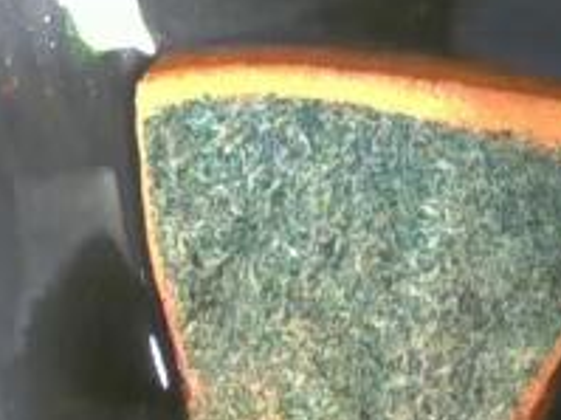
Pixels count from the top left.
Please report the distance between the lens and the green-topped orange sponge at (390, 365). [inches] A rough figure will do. 4 inches.
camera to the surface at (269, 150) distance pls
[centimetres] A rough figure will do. 9 centimetres.
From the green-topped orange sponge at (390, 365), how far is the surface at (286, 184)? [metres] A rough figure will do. 0.02 metres.
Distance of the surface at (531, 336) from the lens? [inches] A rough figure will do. 4 inches.
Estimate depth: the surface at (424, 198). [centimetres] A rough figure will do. 9 centimetres.
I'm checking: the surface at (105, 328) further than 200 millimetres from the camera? No.
